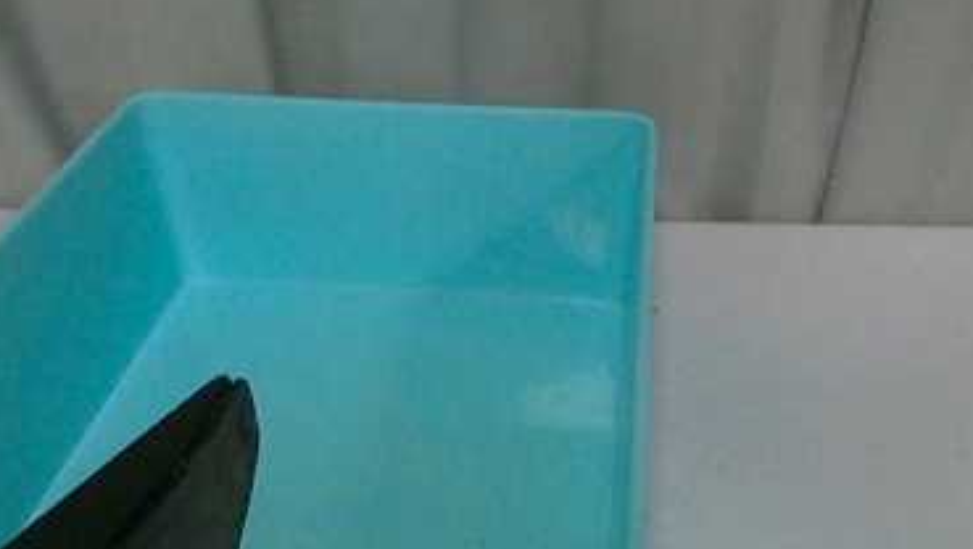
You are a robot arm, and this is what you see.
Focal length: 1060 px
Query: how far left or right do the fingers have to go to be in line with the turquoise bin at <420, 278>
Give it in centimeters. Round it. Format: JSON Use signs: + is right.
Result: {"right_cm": -8}
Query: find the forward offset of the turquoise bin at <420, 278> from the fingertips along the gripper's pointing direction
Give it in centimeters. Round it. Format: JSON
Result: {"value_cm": 34}
